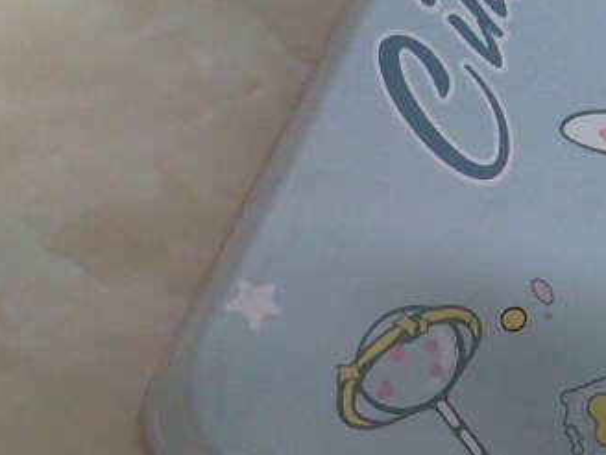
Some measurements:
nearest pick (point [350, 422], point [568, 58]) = point [350, 422]
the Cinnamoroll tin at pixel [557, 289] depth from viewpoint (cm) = 9.7
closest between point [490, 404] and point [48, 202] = point [490, 404]
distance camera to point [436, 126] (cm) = 9.9
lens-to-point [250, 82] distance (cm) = 18.0
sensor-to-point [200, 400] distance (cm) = 7.8
